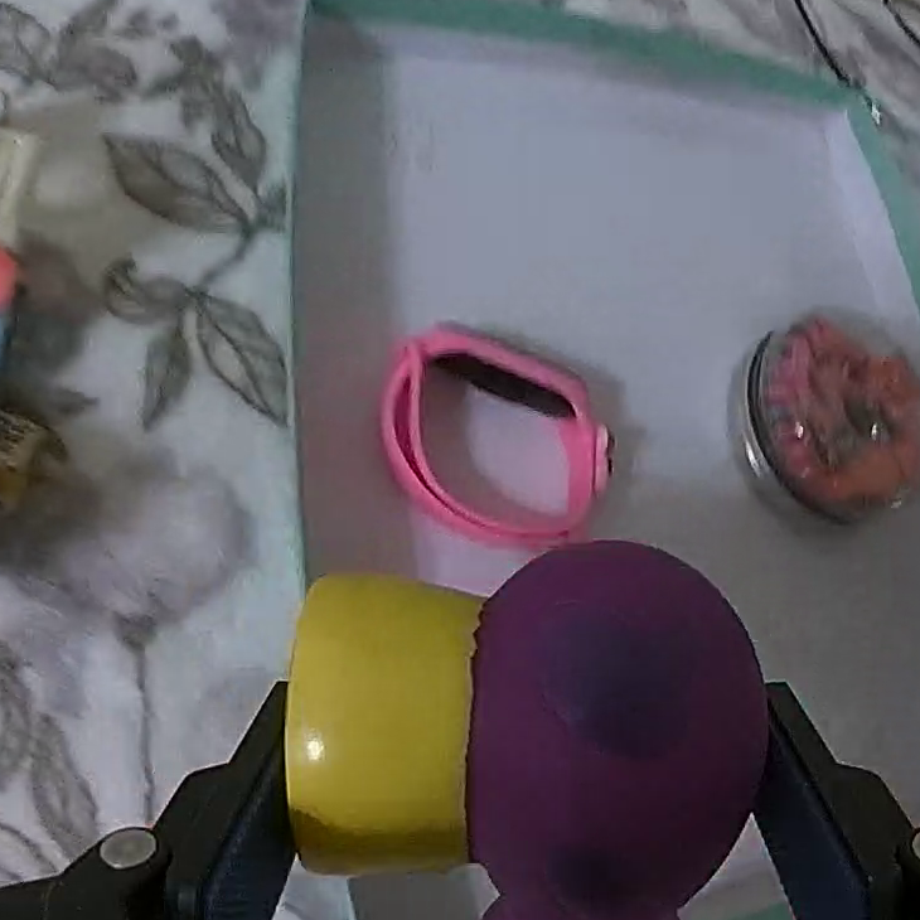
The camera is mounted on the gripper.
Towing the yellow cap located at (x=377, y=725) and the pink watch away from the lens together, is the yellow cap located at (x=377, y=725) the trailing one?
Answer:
Yes.
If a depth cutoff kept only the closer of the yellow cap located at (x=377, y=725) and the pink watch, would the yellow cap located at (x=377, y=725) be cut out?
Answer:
No.
